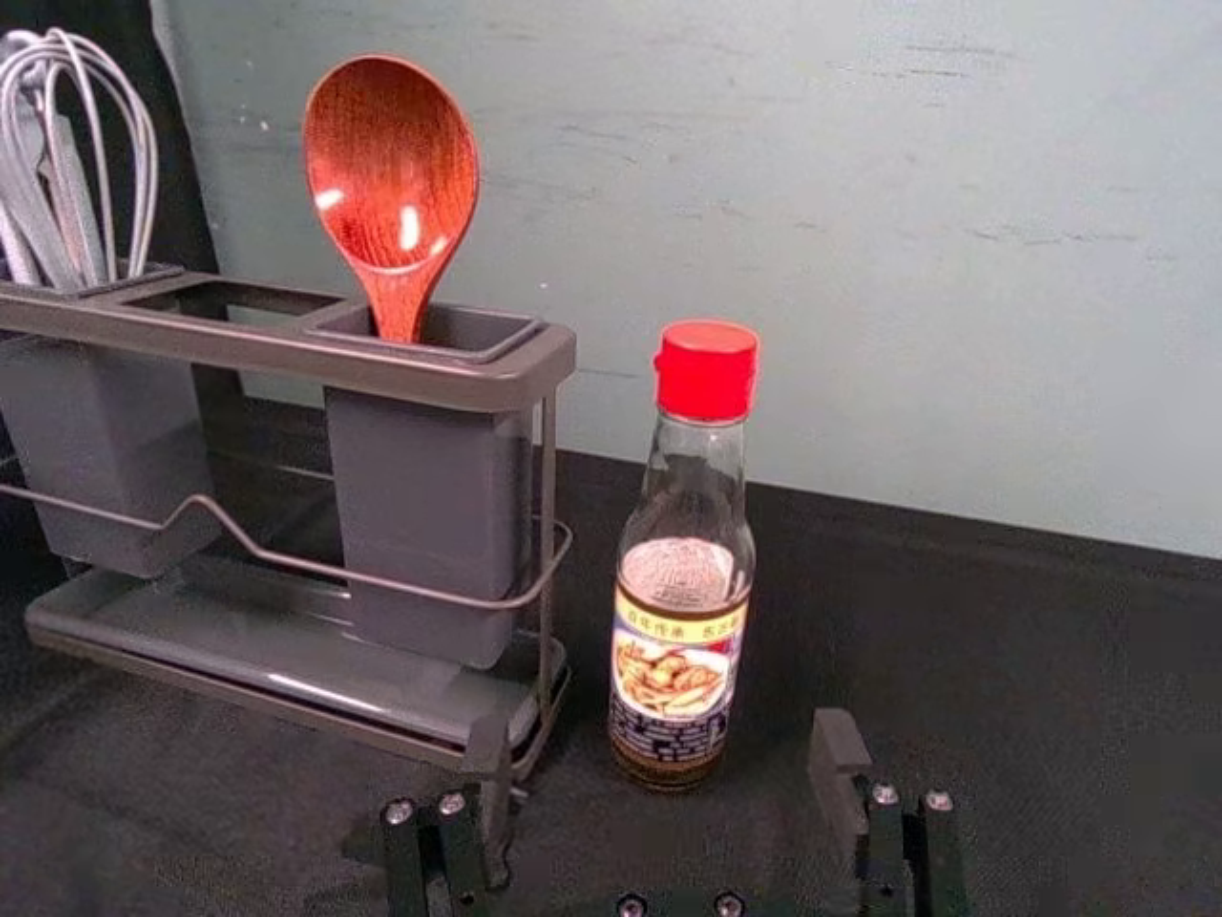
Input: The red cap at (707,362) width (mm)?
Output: 28 millimeters
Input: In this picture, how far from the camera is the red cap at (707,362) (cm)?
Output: 21.2 centimeters
